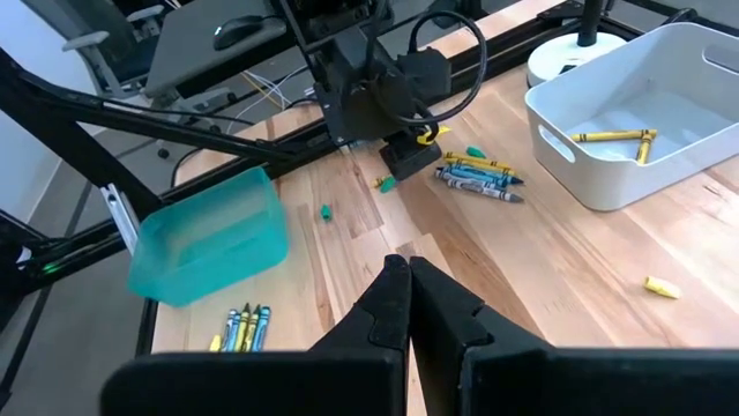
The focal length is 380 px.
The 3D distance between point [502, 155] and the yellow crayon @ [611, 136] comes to 4.7 in.
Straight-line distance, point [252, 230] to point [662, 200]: 18.9 in.
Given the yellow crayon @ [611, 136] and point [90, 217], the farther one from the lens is point [90, 217].
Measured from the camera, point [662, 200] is 14.2 in away.
